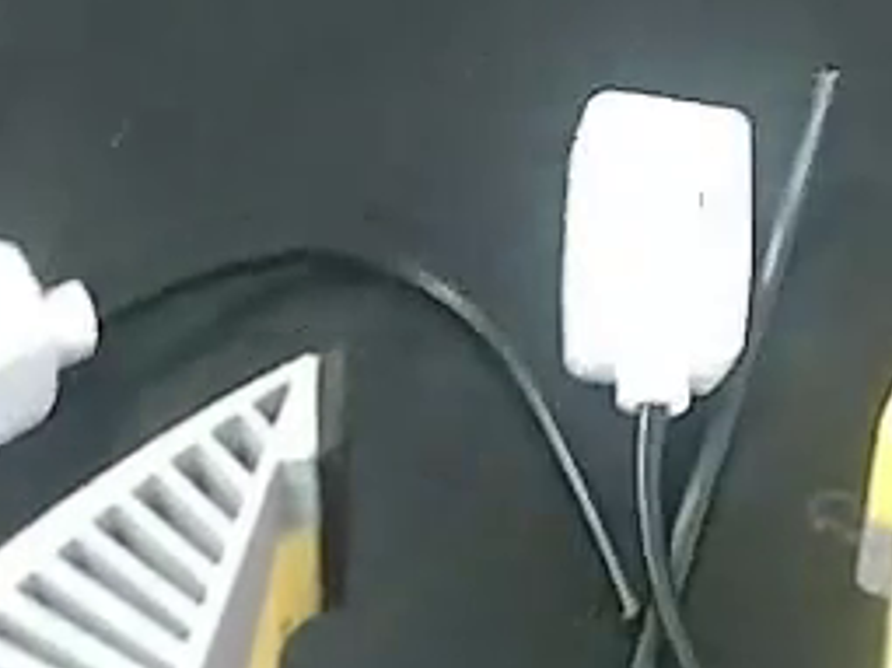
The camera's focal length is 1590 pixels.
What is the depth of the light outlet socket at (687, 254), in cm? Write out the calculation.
True size ≈ 3.3 cm
Endpoints: (565, 249), (753, 258)
Size in the image = √((753 - 565)² + (258 - 249)²) = 188 px
Distance = focal length × true size / size in the image = 1590 × 3.3 / 188 = 27.9 cm
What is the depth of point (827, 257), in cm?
29.9
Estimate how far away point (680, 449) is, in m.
0.27
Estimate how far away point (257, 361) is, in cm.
27.0
